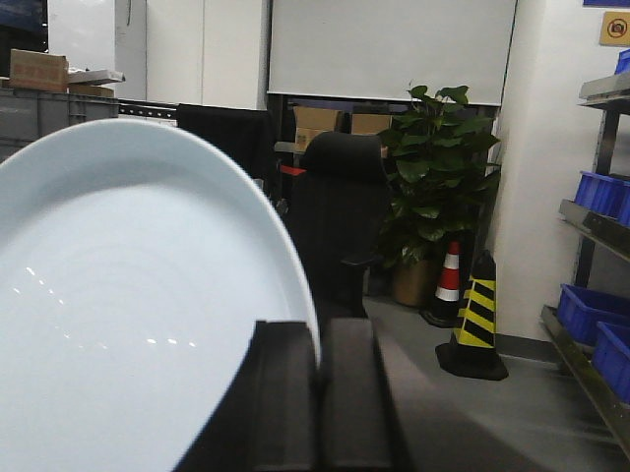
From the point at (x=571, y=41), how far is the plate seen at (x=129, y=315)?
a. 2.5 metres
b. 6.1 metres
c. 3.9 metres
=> a
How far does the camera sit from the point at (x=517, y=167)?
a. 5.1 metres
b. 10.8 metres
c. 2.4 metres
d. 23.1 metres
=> c
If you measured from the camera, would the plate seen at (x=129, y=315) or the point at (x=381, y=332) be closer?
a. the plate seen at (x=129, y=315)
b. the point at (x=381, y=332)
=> b
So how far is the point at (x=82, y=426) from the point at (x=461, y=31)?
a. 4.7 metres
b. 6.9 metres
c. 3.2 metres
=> c
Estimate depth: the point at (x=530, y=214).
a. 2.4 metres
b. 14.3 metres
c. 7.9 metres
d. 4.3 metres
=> a
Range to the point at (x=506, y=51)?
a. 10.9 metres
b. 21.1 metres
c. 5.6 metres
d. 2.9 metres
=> d
